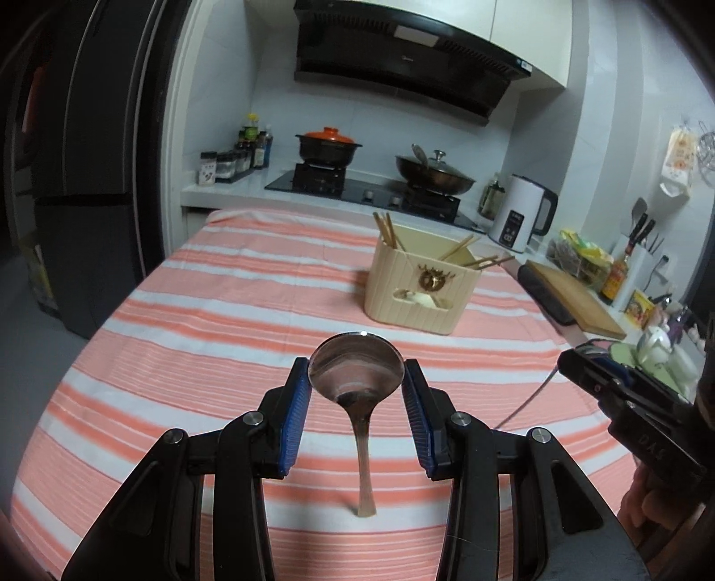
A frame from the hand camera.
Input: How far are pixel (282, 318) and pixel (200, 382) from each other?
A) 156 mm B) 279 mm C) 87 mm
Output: A) 156 mm
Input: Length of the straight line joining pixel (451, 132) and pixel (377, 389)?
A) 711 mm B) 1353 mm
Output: B) 1353 mm
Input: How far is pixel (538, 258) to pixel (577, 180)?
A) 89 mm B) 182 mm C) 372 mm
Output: C) 372 mm
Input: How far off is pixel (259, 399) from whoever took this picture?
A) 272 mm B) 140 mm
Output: A) 272 mm
